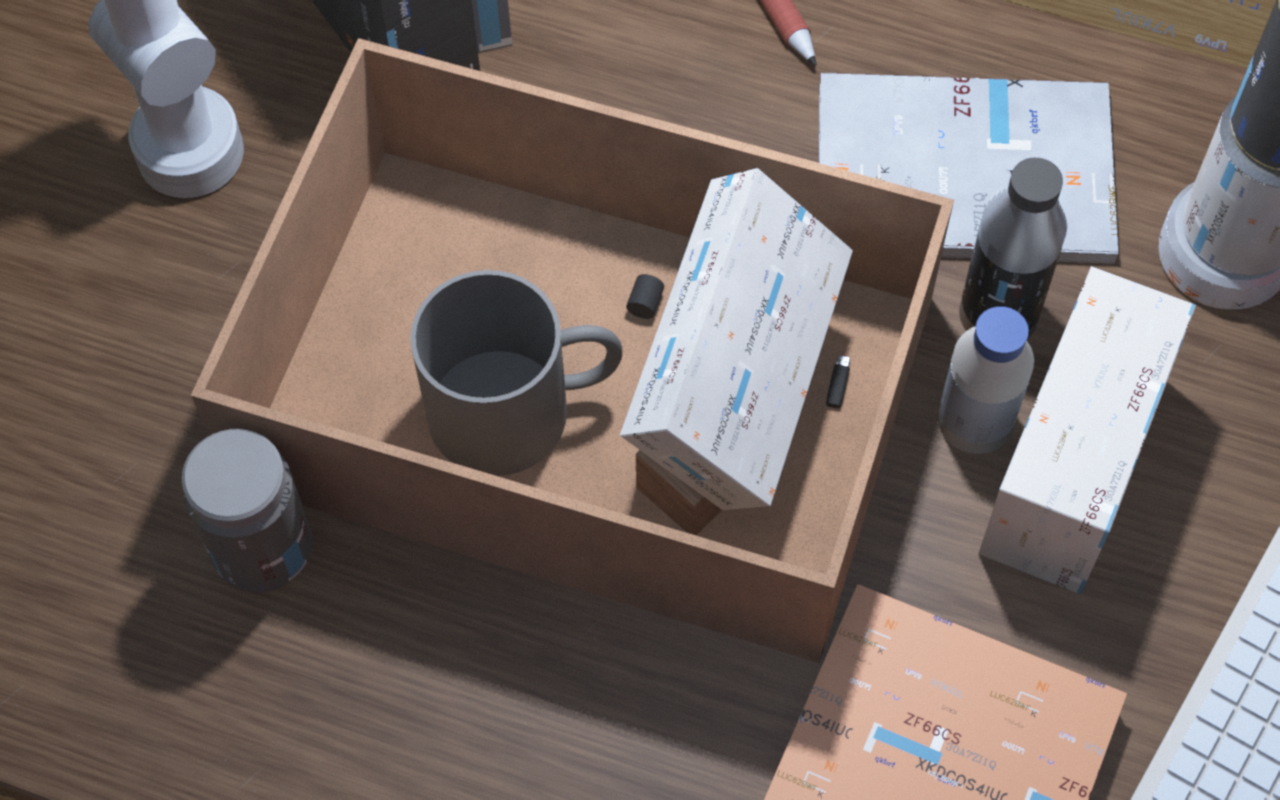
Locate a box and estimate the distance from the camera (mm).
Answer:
(738, 342), 1266 mm

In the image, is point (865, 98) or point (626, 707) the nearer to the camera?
point (626, 707)

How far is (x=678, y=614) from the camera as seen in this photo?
4.289 feet

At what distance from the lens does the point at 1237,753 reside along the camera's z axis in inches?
49.54

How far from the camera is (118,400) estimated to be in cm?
138.5

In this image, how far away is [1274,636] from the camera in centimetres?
129.3

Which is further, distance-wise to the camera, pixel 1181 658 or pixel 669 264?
pixel 669 264

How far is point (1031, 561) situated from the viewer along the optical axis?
131.0cm

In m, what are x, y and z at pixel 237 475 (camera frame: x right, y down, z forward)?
(-0.227, 0.043, 1.239)

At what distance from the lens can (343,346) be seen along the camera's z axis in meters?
1.397

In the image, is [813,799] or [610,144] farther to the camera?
[610,144]

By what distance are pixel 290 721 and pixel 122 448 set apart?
213mm

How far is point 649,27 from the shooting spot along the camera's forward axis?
151.0 centimetres

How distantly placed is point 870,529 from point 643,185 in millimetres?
261

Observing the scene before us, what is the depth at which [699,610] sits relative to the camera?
129.0 cm

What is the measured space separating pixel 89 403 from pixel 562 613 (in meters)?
0.332

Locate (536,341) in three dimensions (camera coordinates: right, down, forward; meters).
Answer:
(-0.064, -0.036, 1.359)
